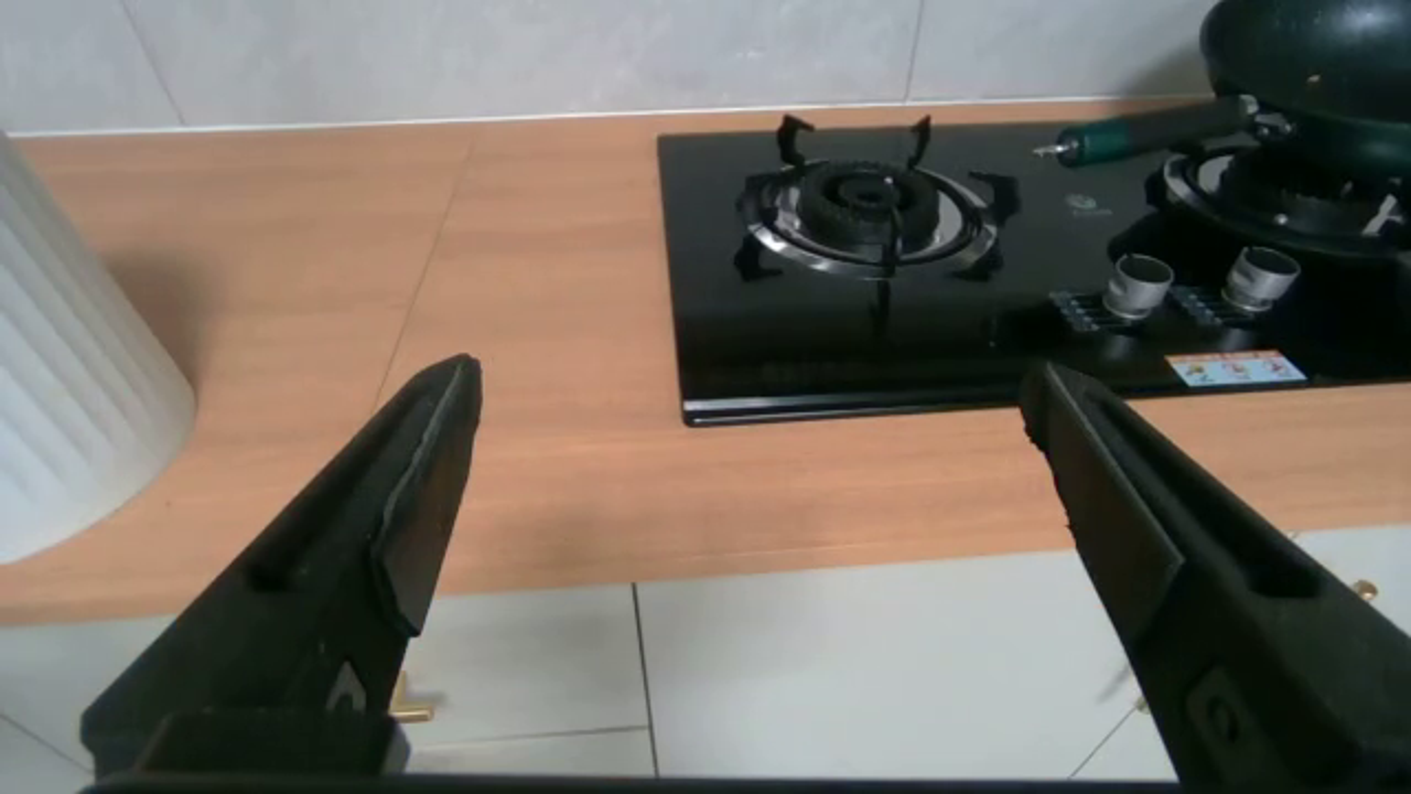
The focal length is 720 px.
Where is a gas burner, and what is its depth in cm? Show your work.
Location: (860, 219)
Edge pixels: (739, 198), (979, 198)
Size in pixels = 979 − 739 = 240 px
Real size ≈ 22.2 cm
Depth = focal length × real size / size in pixels = 720 × 22.2 / 240 = 66.6 cm
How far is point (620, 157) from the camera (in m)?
0.73
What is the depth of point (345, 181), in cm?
68.9
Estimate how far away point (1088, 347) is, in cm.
52.3
